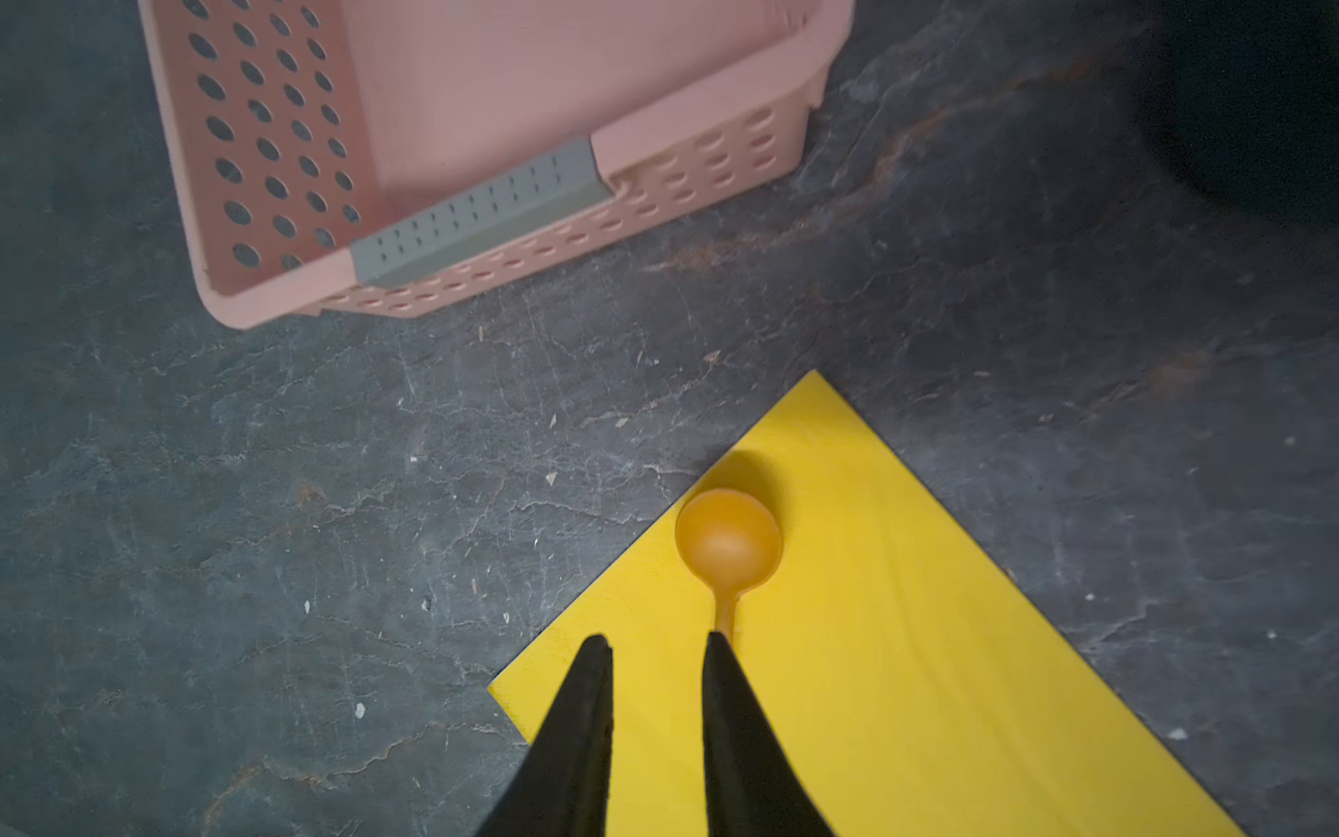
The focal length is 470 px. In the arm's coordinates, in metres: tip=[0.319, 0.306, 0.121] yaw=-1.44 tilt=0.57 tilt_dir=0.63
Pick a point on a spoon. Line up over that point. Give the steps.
Spoon: pixel (727, 533)
Going straight down, the gripper lands at: (719, 549)
Offset right in the picture ≈ 0.004 m
Offset up in the picture ≈ 0.006 m
Picture right, in the arm's axes = (cos(yaw), sin(yaw)) = (cos(-1.44), sin(-1.44)) = (0.130, -0.991)
Picture up, in the arm's axes = (-sin(yaw), cos(yaw)) = (0.991, 0.130)
Move = offset right · picture right + offset up · picture up = 0.004 · (0.130, -0.991) + 0.006 · (0.991, 0.130) = (0.006, -0.003) m
New position = tip + move = (0.319, 0.306) + (0.006, -0.003) = (0.325, 0.303) m
Length of the move = √(0.006² + (-0.003)²) = 0.007 m
Lined up before the move (within 0.02 m)? 0.007 < 0.02, so yes
